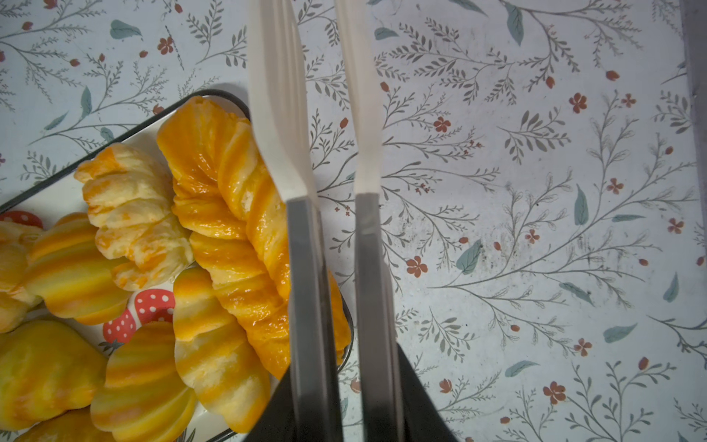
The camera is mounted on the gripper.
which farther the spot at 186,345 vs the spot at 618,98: spot at 618,98
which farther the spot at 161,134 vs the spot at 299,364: spot at 161,134
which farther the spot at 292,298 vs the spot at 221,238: spot at 221,238
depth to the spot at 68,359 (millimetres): 206
